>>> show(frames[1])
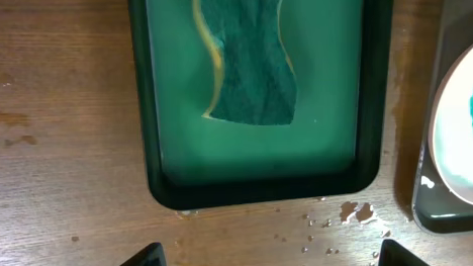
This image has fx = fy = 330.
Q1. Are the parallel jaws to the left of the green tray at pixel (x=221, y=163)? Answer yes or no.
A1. no

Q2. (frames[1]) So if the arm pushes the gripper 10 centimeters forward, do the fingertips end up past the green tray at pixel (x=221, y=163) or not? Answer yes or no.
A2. no

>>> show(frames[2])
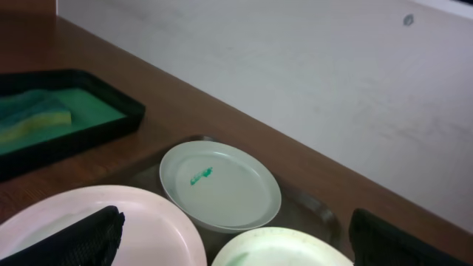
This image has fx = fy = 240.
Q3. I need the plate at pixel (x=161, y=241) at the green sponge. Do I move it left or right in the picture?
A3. left

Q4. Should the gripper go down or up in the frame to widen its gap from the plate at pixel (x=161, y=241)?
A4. up

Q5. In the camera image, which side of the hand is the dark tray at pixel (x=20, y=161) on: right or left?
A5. left

